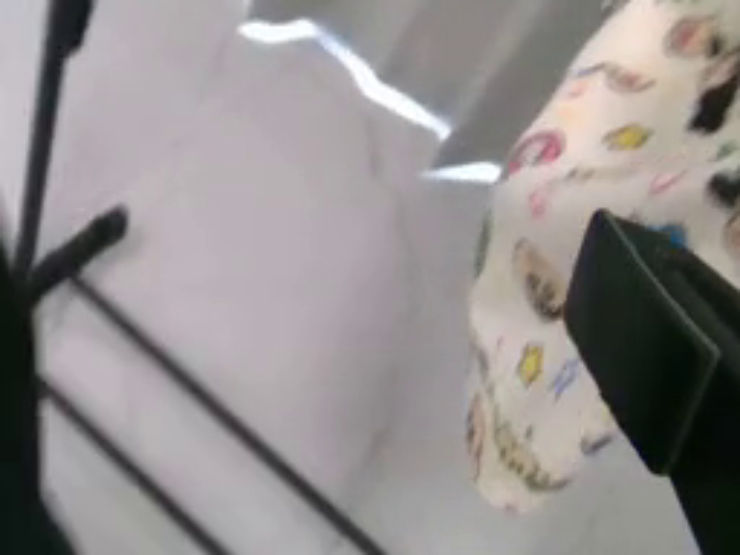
1. Point (171, 368) and point (140, 39): which is further from the camera?
point (140, 39)
2. Point (293, 189) and point (195, 420): which is further from the camera?
point (293, 189)
3. Tell me how far it is between point (140, 39) and point (195, 420). Use m.
approximately 0.68 m
4. please estimate depth for point (166, 250)
Use m.
approximately 1.31 m
5. So how far away from us is point (18, 76) in this picture? Use m.
approximately 1.37 m
6. Under 1.9 m from the camera, point (192, 250)? Answer yes or no.
yes
